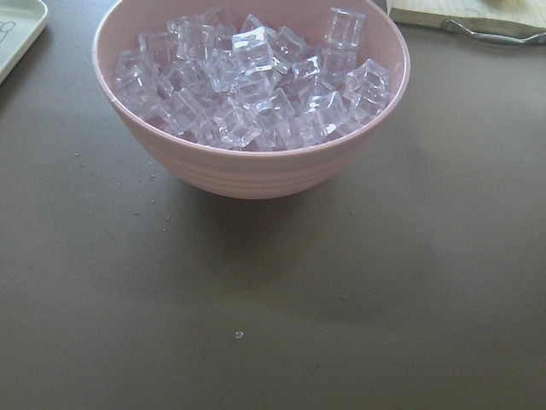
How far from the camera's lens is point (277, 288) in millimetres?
263

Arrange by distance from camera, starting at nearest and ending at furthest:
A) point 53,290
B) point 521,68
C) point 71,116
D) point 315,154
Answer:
1. point 315,154
2. point 53,290
3. point 71,116
4. point 521,68

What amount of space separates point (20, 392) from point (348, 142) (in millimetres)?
226

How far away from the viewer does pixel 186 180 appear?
9.75 inches

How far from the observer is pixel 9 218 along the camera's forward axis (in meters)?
0.28

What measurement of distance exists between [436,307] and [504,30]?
1.165 feet

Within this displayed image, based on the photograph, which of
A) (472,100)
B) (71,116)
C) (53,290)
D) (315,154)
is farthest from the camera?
(472,100)

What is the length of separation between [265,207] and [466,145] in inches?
7.53

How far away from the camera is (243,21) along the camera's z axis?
1.042 ft

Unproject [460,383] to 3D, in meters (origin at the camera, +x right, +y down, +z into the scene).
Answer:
(0.112, 0.106, 0.238)

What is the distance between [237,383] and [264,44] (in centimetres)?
21.7

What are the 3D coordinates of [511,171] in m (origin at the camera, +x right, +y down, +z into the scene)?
(0.202, -0.031, 0.336)

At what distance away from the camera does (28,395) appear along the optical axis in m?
0.22

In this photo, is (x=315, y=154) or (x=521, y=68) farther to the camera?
(x=521, y=68)

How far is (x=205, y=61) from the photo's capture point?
0.29 metres

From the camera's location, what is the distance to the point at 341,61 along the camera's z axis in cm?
29.5

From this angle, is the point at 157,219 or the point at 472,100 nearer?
the point at 157,219

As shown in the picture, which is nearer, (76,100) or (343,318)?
(343,318)

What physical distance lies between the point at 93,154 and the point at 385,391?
10.63 inches

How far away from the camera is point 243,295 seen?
0.26 meters

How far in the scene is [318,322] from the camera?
25.2 centimetres

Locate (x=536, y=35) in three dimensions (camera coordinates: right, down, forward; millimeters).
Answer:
(291, -190, 436)

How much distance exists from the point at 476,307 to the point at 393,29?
0.20 metres
